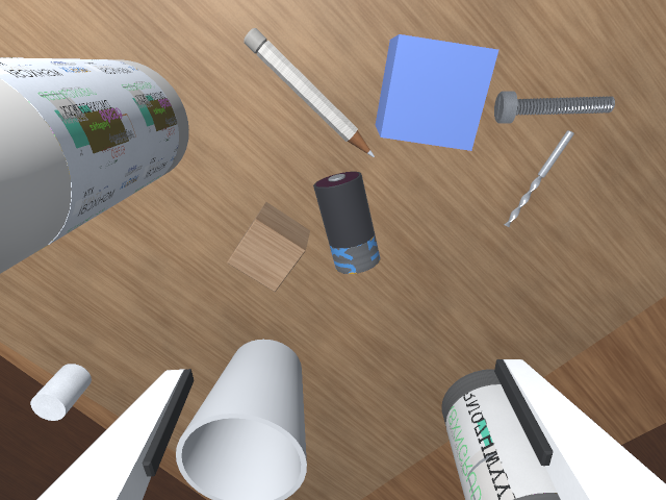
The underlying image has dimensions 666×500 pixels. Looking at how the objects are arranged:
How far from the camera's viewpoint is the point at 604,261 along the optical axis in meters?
0.249

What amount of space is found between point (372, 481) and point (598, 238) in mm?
240

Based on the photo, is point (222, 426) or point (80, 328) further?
point (80, 328)

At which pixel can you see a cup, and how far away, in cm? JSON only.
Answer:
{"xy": [245, 444], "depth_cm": 26.2}

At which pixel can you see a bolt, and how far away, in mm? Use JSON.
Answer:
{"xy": [547, 105], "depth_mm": 206}

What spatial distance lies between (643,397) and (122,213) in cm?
36.0

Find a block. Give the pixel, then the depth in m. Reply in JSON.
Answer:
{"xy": [271, 247], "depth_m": 0.219}

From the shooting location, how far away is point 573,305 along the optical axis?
0.858ft

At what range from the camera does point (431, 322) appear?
0.885ft

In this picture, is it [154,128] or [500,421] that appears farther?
[500,421]

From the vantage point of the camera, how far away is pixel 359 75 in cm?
21.3

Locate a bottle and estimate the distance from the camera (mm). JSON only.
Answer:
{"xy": [78, 144], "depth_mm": 134}

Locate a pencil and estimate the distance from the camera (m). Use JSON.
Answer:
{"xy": [304, 89], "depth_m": 0.208}

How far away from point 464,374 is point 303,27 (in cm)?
23.2

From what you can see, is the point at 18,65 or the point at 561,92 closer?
the point at 18,65

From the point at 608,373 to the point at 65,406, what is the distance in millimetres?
355

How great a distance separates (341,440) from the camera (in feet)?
1.028

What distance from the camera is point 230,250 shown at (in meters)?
0.254

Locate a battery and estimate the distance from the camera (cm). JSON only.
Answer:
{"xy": [348, 222], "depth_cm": 21.7}

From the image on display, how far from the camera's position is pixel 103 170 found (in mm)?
148

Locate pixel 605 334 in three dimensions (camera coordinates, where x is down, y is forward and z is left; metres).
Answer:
(0.054, 0.269, -0.173)

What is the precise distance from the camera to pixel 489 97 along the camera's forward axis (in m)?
0.215

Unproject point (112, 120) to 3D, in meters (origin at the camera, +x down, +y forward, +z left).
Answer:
(-0.048, 0.155, 0.081)
